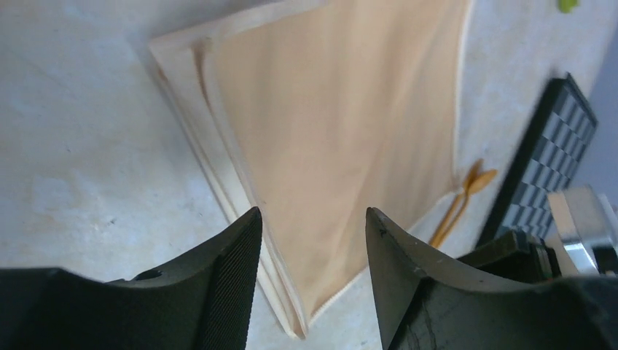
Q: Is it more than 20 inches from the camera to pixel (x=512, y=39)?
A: No
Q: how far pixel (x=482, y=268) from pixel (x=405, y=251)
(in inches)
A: 7.7
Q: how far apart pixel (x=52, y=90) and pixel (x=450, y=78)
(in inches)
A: 11.5
